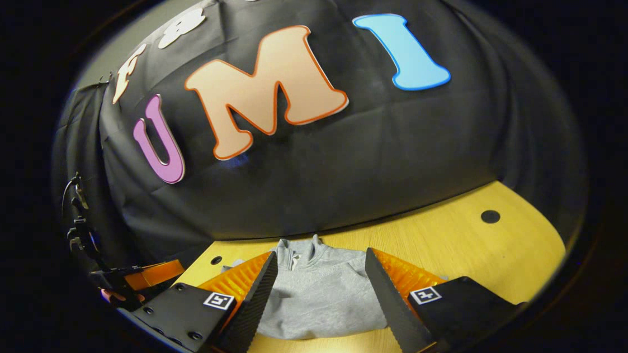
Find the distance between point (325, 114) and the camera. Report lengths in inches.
Depth: 15.1 in.
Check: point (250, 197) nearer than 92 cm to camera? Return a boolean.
True
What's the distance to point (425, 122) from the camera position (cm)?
Looks like 34.7 cm.
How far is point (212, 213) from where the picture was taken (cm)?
Estimated at 52.4 cm.
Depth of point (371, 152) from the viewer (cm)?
39.2 cm from the camera.
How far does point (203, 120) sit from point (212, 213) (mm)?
Straight line: 338 mm.
